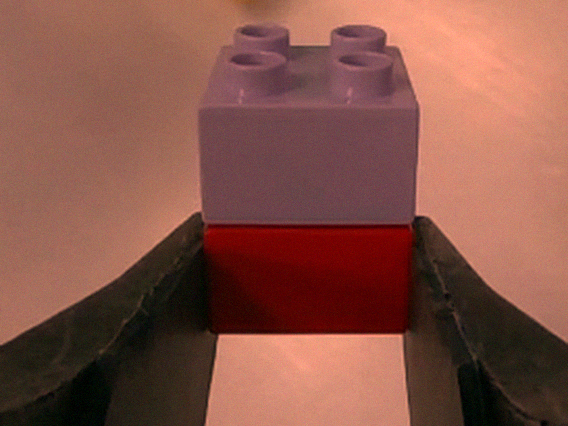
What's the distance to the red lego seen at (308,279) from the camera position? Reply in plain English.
Depth: 5.2 inches.

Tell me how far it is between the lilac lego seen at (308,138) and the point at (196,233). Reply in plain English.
Estimated: 1.1 inches.

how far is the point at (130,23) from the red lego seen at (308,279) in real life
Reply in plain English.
~9.0 inches

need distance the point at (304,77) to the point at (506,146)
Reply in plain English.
~6.7 inches

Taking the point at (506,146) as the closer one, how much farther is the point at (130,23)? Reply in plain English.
By about 2.1 inches.

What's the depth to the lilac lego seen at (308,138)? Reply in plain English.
4.7 inches.

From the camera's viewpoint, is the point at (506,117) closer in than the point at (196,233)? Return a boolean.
false

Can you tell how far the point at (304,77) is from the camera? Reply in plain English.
That's 5.0 inches.

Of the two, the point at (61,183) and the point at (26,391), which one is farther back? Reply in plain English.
The farther one is the point at (61,183).

